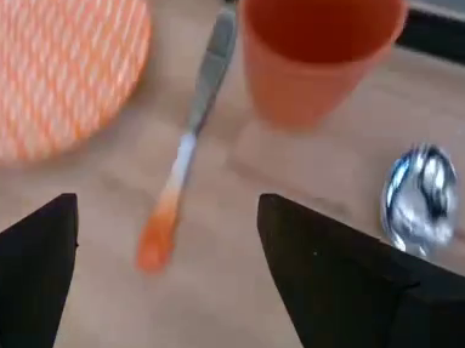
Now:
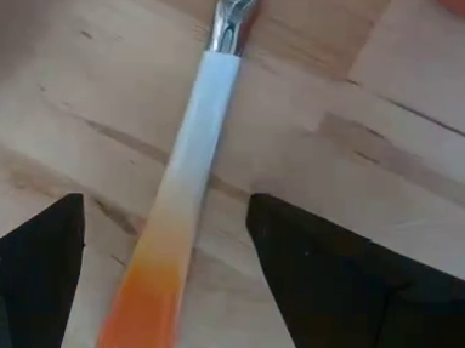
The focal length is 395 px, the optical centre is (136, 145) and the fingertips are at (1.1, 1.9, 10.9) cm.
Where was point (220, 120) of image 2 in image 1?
[189, 155]
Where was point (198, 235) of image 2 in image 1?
[180, 203]
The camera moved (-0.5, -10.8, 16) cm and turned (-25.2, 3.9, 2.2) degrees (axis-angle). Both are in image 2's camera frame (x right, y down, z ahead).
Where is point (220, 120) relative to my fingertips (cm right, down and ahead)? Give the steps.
Match in image 1: (189, 155)
Lens distortion: small
Corrected for the turn = (189, 155) rotated by (25.2, -3.9, -2.2) degrees = (162, -30)
Disparity in y = -30 - 120 = -150 px
Pixels from centre = -30 - 145 = -175 px
Depth = (focal length * move down - pixels from centre * move ahead) / disparity = (395 * (-10.8) - (-175) * 16) / (-150) = (-4266 - (-2800)) / (-150) = -1466 / (-150) = 9.8 cm
Right of the camera = (x - centre x) * depth / focal length = (220 - 136) * 9.8 / 395 = 2.1 cm
Down from the camera = (y - centre y) * depth / focal length = (120 - 145) * 9.8 / 395 = -0.6 cm
Offset = (right, down, depth) - fingertips = (2.1, -0.6, 9.8) - (1.1, 1.9, 10.9) = (1.0, -2.5, -1.1) cm
Is that point where the fingertips would close? no
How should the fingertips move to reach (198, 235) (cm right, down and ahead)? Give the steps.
Match in image 1: (180, 203)
Lens distortion: small
Corrected for the turn = (180, 203) rotated by (25.2, -3.9, -2.2) degrees = (152, 24)
Disparity in y = 24 - 235 = -211 px
Pixels from centre = 24 - 145 = -121 px
Depth = (focal length * move down - pixels from centre * move ahead) / disparity = (395 * (-10.8) - (-121) * 16) / (-211) = (-4266 - (-1936)) / (-211) = -2330 / (-211) = 11.0 cm
Right of the camera = (x - centre x) * depth / focal length = (198 - 136) * 11.0 / 395 = 1.7 cm
Down from the camera = (y - centre y) * depth / focal length = (235 - 145) * 11.0 / 395 = 2.5 cm
Offset = (right, down, depth) - fingertips = (1.7, 2.5, 11.0) - (1.1, 1.9, 10.9) = (0.6, 0.6, 0.1) cm
Is that point where the fingertips would close? yes
